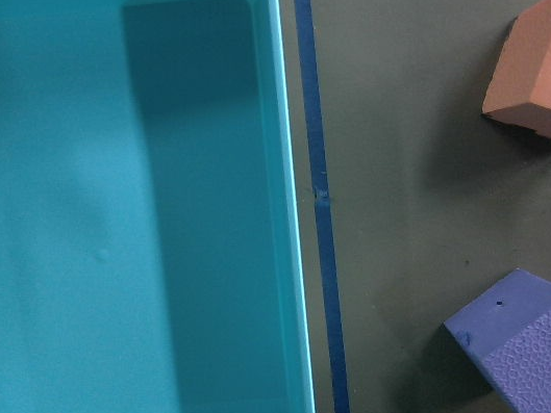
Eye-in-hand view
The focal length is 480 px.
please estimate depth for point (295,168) 30.1 cm
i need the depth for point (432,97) 29.8 cm
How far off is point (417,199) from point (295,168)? 7.8 cm
